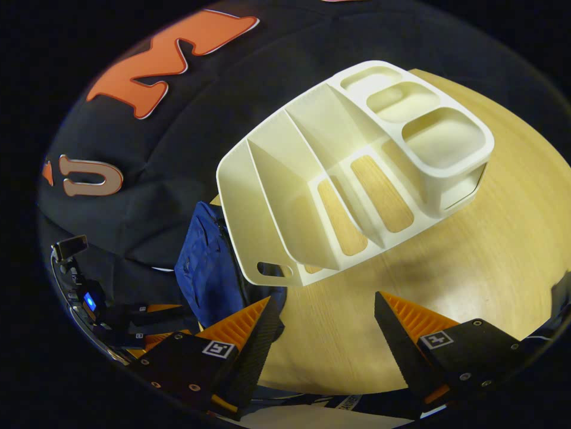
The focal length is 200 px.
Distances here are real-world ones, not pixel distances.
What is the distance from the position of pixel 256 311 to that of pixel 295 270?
0.252 metres

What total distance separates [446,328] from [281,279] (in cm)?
29.2

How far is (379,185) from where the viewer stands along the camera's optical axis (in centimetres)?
30.1

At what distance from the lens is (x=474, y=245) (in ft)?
0.546

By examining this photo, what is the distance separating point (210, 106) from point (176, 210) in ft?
1.386

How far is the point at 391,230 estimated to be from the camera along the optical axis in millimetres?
275

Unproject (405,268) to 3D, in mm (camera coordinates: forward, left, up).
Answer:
(238, -181, -94)

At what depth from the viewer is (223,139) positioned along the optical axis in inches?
18.79

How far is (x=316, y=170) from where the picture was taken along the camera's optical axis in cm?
37.4

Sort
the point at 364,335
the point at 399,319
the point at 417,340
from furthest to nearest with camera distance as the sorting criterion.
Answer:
the point at 364,335
the point at 399,319
the point at 417,340

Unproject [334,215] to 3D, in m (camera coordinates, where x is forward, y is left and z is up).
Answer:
(0.355, -0.093, -0.003)

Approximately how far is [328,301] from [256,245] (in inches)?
6.87

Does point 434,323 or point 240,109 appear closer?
point 434,323

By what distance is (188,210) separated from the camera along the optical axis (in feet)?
2.130

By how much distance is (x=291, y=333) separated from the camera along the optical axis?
335mm

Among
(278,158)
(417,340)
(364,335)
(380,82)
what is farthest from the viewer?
(278,158)

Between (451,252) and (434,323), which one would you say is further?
(451,252)

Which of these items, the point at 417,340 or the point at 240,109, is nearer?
the point at 417,340

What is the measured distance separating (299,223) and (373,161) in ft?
0.610

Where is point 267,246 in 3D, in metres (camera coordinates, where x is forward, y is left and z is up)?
(0.345, 0.034, -0.066)

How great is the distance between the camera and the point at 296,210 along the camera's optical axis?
0.313m

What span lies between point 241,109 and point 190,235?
0.401 meters

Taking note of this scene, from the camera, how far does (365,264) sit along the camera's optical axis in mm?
292
